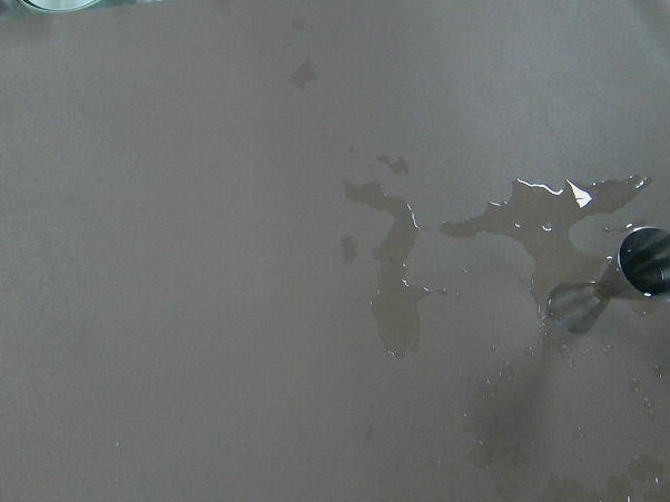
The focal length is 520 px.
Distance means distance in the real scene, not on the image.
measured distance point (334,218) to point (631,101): 30.7 centimetres.
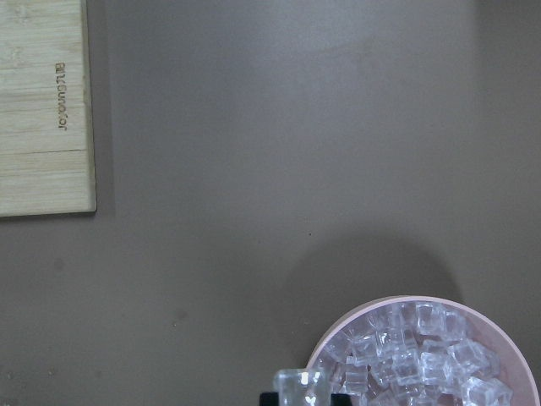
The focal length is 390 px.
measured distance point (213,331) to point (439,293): 24.3 centimetres.
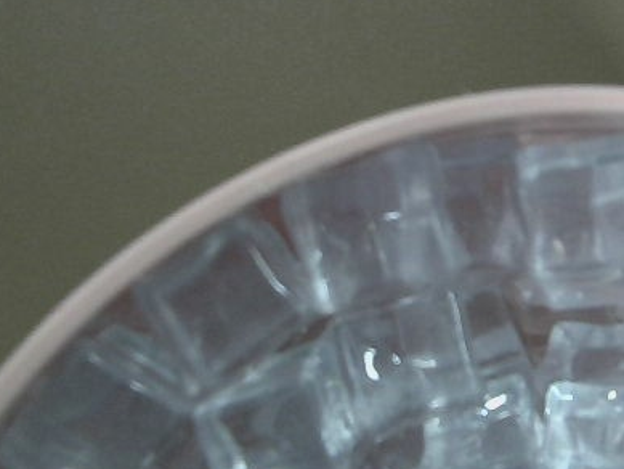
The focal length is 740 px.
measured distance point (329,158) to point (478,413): 6.9 centimetres.
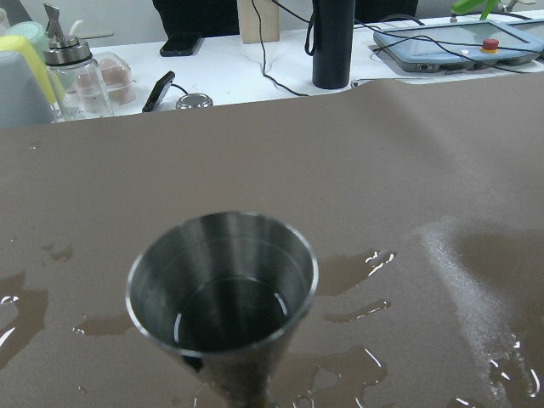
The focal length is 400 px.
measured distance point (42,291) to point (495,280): 27.9 centimetres.
